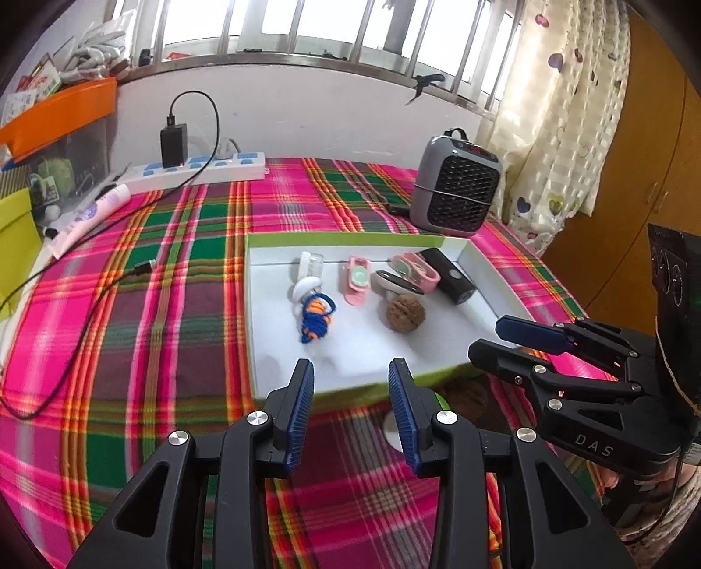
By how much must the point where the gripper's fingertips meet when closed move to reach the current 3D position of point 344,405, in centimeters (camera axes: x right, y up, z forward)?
(-0.3, -2.8, 1.9)

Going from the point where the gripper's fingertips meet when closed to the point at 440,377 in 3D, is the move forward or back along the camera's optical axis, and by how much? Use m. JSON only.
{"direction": "forward", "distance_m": 0.031}

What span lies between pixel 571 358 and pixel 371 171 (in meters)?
0.469

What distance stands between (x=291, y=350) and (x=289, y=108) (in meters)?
0.509

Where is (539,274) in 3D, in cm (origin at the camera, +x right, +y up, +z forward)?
(30.6, 3.7, 35.7)

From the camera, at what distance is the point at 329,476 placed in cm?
13.0

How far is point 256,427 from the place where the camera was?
73 mm

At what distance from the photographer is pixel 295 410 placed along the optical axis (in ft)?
0.278

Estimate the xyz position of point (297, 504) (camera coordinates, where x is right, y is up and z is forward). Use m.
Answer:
(-0.029, -0.113, 0.114)

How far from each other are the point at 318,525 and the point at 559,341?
184 mm

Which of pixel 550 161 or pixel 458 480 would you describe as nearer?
pixel 458 480

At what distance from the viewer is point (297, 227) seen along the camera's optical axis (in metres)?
0.288

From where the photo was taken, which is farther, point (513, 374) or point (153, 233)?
point (153, 233)

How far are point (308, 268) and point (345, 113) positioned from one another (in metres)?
0.470

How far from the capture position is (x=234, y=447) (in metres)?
0.063

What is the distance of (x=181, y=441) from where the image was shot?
61 mm

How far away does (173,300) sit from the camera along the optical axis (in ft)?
0.621

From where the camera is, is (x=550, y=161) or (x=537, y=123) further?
(x=550, y=161)

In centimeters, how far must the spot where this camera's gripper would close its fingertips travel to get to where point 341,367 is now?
5.3

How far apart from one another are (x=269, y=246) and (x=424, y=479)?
0.214 m

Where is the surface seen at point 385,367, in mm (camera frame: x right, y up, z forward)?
(26, -50, 189)

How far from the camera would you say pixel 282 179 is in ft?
1.274

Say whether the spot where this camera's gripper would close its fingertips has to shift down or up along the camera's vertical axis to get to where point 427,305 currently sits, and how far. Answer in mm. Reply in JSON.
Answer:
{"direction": "up", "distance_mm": 28}

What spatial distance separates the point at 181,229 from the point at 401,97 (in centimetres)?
54.3

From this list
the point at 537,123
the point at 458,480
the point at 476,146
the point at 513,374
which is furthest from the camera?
the point at 537,123

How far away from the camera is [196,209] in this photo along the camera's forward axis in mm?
285

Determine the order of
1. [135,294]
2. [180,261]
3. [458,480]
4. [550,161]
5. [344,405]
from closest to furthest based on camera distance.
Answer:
[458,480] → [344,405] → [135,294] → [180,261] → [550,161]
